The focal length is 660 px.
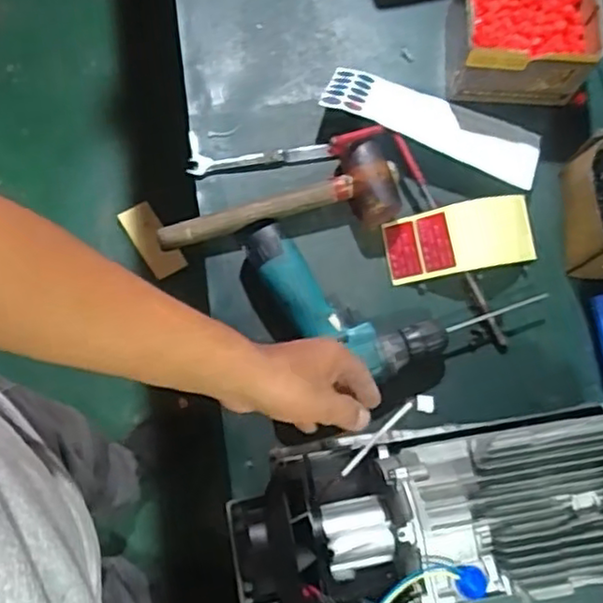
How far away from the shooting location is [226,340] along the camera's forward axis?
18.51 inches

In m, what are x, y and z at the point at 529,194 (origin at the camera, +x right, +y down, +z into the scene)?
(0.264, -0.126, 0.773)

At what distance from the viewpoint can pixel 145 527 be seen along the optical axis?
133.0 centimetres

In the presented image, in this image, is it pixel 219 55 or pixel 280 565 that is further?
pixel 219 55

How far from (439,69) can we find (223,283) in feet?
1.265

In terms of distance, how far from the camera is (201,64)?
0.810 metres

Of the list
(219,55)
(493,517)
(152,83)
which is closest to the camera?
(493,517)

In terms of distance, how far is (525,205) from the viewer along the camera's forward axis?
2.505ft

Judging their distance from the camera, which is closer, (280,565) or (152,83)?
(280,565)

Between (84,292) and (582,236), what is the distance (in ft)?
1.757

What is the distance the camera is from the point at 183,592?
4.324ft

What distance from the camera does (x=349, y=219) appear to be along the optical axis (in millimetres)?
769

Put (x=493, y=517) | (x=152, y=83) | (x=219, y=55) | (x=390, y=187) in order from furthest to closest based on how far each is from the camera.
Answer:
(x=152, y=83) → (x=219, y=55) → (x=390, y=187) → (x=493, y=517)

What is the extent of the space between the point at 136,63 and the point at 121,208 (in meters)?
0.362

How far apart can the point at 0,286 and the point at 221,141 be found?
46.1 cm

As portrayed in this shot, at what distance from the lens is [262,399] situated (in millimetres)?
499

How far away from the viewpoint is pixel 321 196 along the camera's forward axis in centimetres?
73.9

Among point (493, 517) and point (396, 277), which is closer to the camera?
point (493, 517)

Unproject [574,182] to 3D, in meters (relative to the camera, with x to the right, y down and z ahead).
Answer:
(0.301, -0.134, 0.735)

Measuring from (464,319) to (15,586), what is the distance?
1.809 ft

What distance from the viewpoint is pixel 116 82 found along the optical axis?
5.005ft

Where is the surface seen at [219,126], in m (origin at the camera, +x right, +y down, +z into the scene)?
(-0.101, -0.216, 0.789)

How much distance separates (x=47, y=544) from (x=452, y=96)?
681 millimetres
